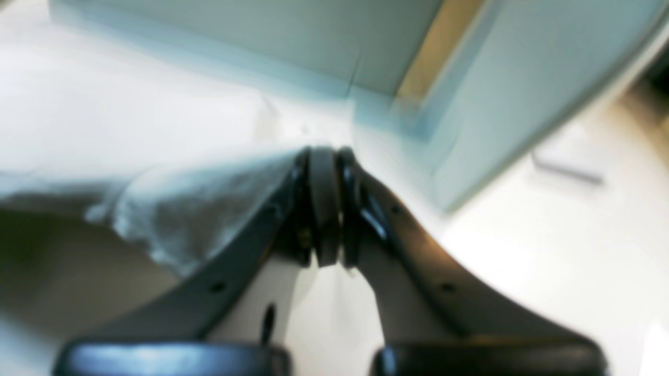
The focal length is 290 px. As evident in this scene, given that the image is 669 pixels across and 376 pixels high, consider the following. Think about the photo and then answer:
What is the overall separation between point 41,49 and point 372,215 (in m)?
0.624

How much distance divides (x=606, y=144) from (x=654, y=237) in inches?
12.87

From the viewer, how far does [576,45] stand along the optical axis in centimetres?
30.5

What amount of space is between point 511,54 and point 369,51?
0.265 metres

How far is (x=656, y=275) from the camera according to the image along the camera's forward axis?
20.37 inches

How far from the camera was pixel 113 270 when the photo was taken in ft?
0.883

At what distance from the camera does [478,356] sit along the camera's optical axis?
3.6 cm

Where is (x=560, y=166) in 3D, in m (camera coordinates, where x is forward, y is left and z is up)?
(0.653, -0.516, 0.050)

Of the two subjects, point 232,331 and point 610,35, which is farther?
point 610,35

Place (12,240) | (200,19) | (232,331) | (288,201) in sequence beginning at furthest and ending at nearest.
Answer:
(200,19) > (12,240) > (288,201) > (232,331)

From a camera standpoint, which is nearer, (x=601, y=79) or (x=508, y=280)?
(x=601, y=79)

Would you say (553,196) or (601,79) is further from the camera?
(553,196)

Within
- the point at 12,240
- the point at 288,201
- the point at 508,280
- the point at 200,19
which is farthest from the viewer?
the point at 200,19

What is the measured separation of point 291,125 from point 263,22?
0.759ft

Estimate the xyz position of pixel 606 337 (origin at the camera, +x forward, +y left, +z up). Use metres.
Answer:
(0.401, -0.386, -0.213)

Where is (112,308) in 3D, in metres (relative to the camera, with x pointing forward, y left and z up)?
(0.251, 0.198, -0.107)

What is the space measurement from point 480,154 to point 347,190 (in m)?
0.377

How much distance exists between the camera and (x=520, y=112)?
1.182 feet

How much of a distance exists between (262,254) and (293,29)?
0.591 metres

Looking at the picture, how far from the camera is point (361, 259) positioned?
99 mm

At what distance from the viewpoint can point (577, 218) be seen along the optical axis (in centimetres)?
55.6

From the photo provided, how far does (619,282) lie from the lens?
1.569 ft

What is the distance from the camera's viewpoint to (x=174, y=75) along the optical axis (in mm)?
482
